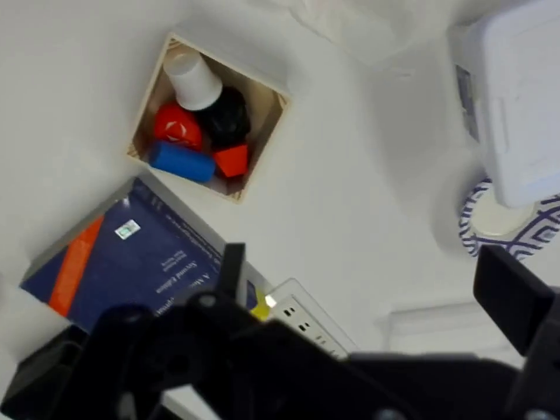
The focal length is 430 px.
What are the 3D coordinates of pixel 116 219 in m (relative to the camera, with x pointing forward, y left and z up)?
(0.465, 0.177, -0.010)

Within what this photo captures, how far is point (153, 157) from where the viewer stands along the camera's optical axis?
17.52 inches

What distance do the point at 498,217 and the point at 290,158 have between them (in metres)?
0.301

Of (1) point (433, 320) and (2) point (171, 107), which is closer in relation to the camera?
(2) point (171, 107)

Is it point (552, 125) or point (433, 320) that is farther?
point (433, 320)

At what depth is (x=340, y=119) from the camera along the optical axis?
0.507m

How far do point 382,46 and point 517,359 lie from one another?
57.7 cm

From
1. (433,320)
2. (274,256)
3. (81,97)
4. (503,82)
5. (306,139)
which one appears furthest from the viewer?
(433,320)

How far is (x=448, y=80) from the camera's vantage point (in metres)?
0.502

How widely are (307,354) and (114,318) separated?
4.9cm

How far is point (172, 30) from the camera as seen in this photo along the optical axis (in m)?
0.407

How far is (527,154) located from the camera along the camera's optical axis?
429 millimetres

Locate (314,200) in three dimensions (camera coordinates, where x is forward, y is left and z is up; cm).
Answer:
(55.0, -4.4, 1.2)

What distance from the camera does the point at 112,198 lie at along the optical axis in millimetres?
482

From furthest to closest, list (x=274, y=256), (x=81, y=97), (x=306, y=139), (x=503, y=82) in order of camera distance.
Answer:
(x=274, y=256), (x=306, y=139), (x=81, y=97), (x=503, y=82)

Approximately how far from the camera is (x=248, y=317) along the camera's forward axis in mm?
108

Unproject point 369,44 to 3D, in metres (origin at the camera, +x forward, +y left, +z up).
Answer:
(0.471, -0.098, 0.182)

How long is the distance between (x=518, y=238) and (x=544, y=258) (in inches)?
3.71

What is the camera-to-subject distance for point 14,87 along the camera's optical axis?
43.6 centimetres

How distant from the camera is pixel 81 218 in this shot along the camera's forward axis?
0.512 meters

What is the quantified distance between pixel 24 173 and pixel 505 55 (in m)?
0.504

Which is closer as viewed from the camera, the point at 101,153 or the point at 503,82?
the point at 503,82

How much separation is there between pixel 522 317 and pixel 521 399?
0.213 ft
